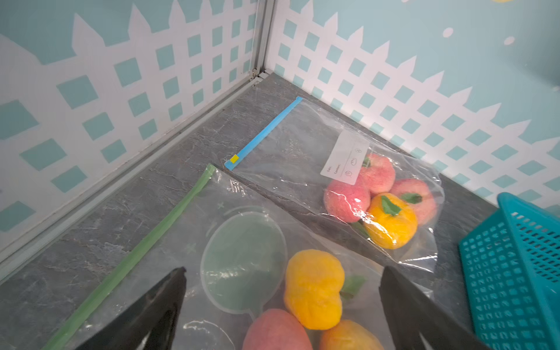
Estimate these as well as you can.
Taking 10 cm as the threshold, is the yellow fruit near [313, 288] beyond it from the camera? Yes
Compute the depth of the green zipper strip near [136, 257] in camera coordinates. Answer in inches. Around 8.7 in
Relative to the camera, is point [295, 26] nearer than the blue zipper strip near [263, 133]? No
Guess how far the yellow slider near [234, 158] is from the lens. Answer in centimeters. Around 32.4 cm
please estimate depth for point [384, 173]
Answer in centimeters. Around 31.2 cm
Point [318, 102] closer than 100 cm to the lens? Yes
